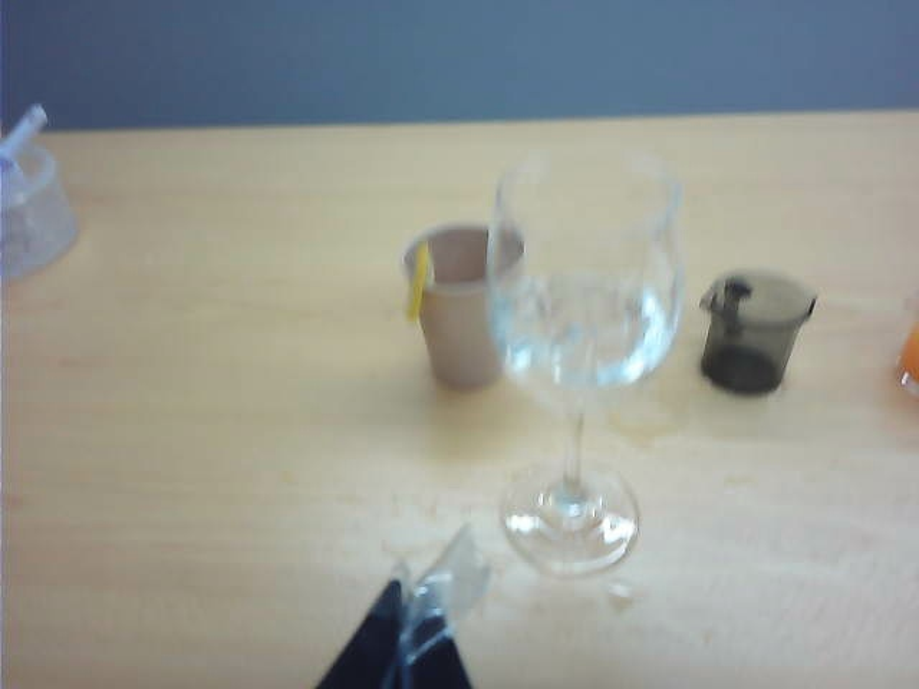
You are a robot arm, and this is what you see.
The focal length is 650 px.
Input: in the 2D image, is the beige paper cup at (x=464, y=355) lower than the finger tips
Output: No.
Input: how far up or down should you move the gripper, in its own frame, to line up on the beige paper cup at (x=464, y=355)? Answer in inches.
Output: 5.0 in down.
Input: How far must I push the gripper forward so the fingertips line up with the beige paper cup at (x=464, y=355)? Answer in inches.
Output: 11.7 in.
